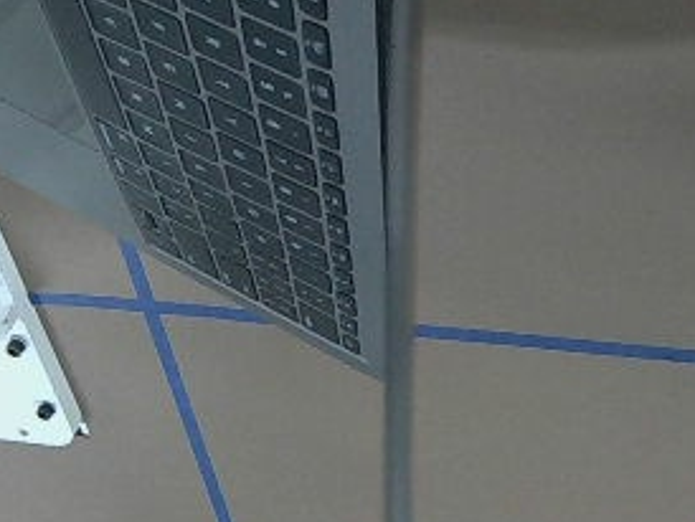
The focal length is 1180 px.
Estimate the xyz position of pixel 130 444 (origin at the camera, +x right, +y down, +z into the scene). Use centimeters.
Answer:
(-14.6, 12.4, 79.7)

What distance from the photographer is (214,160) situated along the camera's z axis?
354mm

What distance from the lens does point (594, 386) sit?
0.634 m

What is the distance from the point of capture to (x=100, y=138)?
400mm

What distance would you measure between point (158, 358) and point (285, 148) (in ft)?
1.406

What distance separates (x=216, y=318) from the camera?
68.3cm

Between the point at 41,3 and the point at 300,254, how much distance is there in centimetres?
10.9

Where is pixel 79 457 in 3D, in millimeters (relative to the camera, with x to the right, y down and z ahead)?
(-186, 137, 824)

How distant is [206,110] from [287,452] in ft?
1.490

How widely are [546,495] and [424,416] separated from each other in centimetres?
9.0

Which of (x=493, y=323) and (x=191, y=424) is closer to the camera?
(x=493, y=323)

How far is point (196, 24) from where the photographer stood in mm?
297

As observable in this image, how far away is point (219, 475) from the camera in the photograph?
31.15 inches

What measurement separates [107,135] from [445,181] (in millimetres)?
215

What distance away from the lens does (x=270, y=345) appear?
2.251 feet

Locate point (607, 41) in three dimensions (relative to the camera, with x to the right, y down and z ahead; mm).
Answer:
(109, -92, 493)

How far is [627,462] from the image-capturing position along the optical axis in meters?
0.670

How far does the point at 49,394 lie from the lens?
0.755 metres

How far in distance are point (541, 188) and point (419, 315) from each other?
0.380ft
